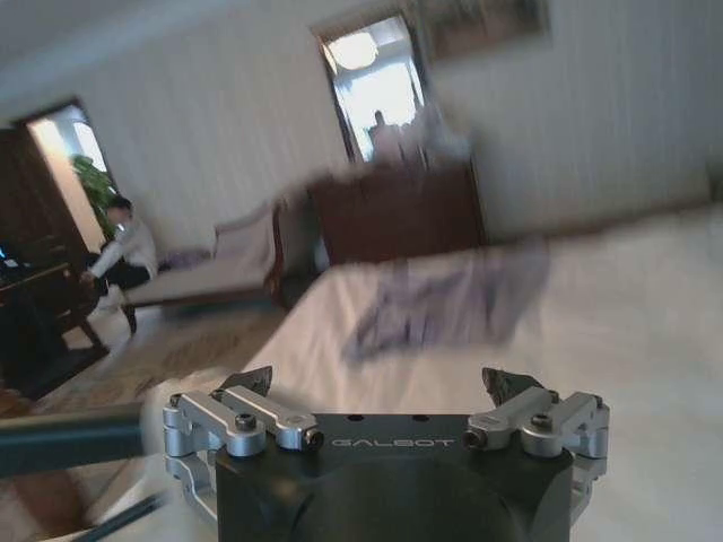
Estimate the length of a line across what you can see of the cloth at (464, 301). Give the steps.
Real size ≈ 48.6 cm
Edge pixels: (363, 317), (539, 291)
Size in the image = √((539 - 363)² + (317 - 291)²) = 178 px
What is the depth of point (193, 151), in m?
3.872
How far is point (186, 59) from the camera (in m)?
3.582
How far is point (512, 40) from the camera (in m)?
2.931
